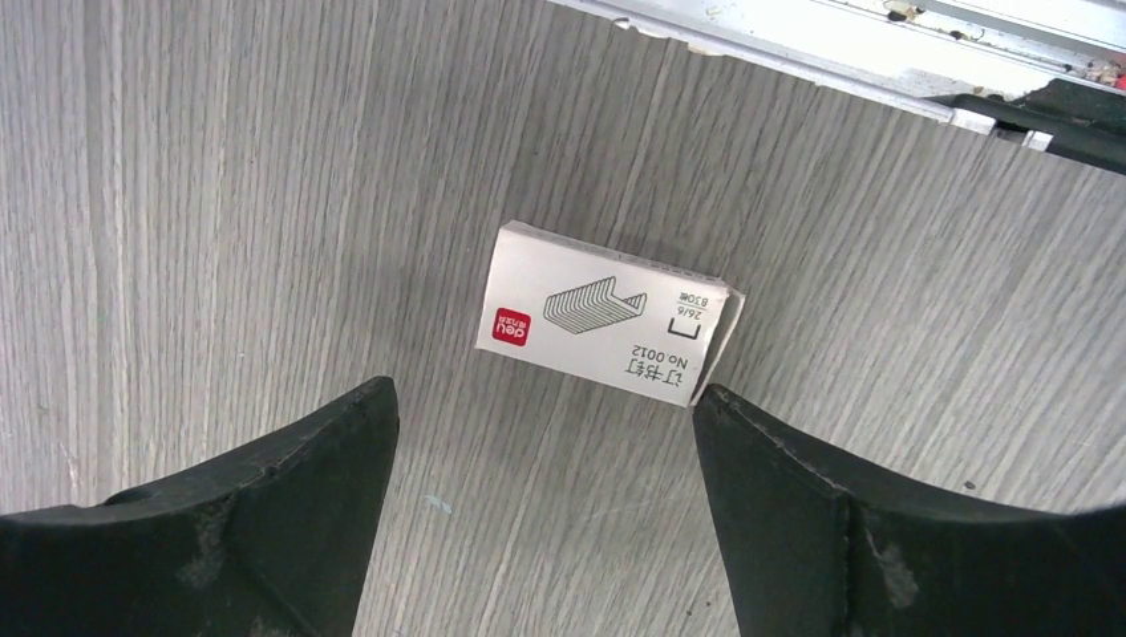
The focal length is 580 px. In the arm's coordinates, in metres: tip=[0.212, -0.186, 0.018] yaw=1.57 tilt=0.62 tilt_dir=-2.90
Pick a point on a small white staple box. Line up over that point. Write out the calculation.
Small white staple box: pixel (611, 317)
Spot straight below the gripper: (551, 381)
Error right in the picture ≈ 0.017 m
Error up in the picture ≈ 0.023 m
Picture right, in the arm's axes = (cos(yaw), sin(yaw)) = (cos(1.57), sin(1.57)) = (0.001, 1.000)
Picture up, in the arm's axes = (-sin(yaw), cos(yaw)) = (-1.000, 0.001)
Move = error right * picture right + error up * picture up = 0.017 * (0.001, 1.000) + 0.023 * (-1.000, 0.001) = (-0.023, 0.017) m
Goal = tip + move = (0.212, -0.186) + (-0.023, 0.017) = (0.189, -0.169) m
Length of the move = sqrt((-0.023)^2 + 0.017^2) = 0.029 m
Lined up already (within 0.02 m)? 0.029 >= 0.02, so no
